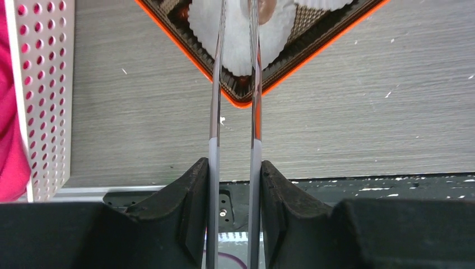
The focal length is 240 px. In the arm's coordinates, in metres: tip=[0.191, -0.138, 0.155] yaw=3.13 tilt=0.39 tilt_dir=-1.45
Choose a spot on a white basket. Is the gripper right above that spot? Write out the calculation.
White basket: at (40, 19)
Going straight down, the gripper lands at: (242, 92)
Error right in the picture ≈ -0.169 m
Error up in the picture ≈ 0.078 m
Picture right, in the arm's axes = (cos(yaw), sin(yaw)) = (cos(3.13), sin(3.13)) = (-1.000, 0.012)
Picture up, in the arm's axes = (-sin(yaw), cos(yaw)) = (-0.012, -1.000)
Move = error right * picture right + error up * picture up = -0.169 * (-1.000, 0.012) + 0.078 * (-0.012, -1.000) = (0.168, -0.080) m
New position = tip + move = (0.191, -0.138) + (0.168, -0.080) = (0.359, -0.218) m
Distance to move = sqrt(0.168^2 + (-0.080)^2) = 0.186 m
Lined up (within 0.02 m)? 0.186 >= 0.02, so no
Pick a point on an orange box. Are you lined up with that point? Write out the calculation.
Orange box: at (320, 25)
Going straight down, the gripper lands at: (242, 92)
Error right in the picture ≈ 0.070 m
Error up in the picture ≈ 0.073 m
Picture right, in the arm's axes = (cos(yaw), sin(yaw)) = (cos(3.13), sin(3.13)) = (-1.000, 0.012)
Picture up, in the arm's axes = (-sin(yaw), cos(yaw)) = (-0.012, -1.000)
Move = error right * picture right + error up * picture up = 0.070 * (-1.000, 0.012) + 0.073 * (-0.012, -1.000) = (-0.071, -0.072) m
New position = tip + move = (0.191, -0.138) + (-0.071, -0.072) = (0.120, -0.210) m
Distance to move = sqrt((-0.071)^2 + (-0.072)^2) = 0.101 m
Lined up (within 0.02 m)? 0.101 >= 0.02, so no
